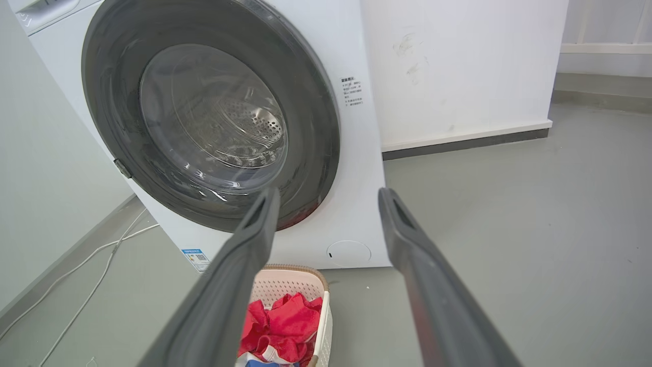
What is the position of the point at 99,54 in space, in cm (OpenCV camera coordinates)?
(-36.7, -20.7, 39.7)

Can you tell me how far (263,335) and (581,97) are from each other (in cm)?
163.6

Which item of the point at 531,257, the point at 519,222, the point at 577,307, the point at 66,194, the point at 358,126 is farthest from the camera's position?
the point at 66,194

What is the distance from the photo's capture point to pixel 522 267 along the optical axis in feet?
1.967

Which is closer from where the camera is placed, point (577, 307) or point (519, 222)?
point (577, 307)

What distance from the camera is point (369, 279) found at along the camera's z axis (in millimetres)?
679

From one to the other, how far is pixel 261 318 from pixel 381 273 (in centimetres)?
33.0

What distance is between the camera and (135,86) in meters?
0.455

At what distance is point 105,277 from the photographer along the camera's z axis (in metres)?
0.956

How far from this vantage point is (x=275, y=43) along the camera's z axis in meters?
0.341

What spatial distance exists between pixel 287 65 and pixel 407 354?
0.598m

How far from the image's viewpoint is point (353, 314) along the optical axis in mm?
613

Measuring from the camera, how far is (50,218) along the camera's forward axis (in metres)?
0.993

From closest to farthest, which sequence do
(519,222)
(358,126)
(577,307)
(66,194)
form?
(358,126), (577,307), (519,222), (66,194)

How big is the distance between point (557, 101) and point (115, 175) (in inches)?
87.86

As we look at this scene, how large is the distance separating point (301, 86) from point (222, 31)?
0.135m

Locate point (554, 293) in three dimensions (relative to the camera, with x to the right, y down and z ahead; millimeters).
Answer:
(516, 253, 533)

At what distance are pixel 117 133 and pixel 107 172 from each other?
3.228 feet

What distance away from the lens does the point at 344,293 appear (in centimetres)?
66.6

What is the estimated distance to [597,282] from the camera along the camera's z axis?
0.524 meters

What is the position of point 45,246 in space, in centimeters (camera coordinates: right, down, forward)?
(-113.2, 27.0, 97.1)

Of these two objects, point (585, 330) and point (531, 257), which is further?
point (531, 257)

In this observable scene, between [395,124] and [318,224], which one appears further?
[395,124]
